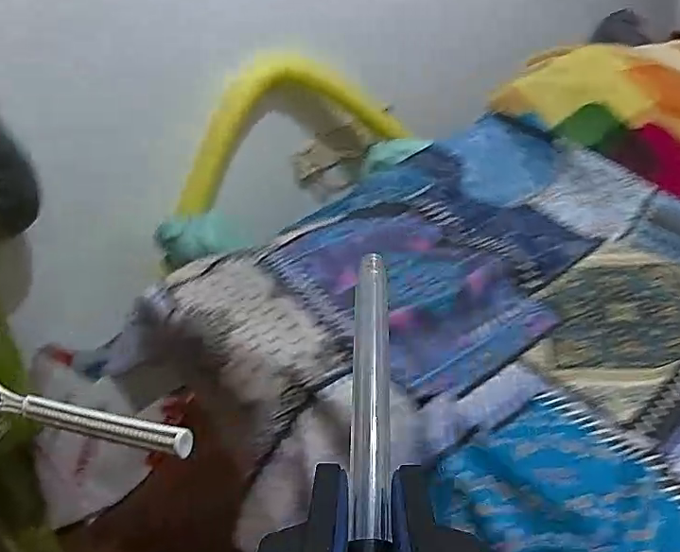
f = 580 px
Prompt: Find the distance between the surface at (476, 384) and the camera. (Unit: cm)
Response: Around 46.6 centimeters

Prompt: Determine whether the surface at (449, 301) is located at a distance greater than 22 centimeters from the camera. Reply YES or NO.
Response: YES

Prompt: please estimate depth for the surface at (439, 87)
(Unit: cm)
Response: Around 158.7 centimeters

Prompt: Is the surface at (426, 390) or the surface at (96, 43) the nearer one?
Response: The surface at (426, 390)

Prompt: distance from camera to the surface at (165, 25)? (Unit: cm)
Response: Around 105.8 centimeters

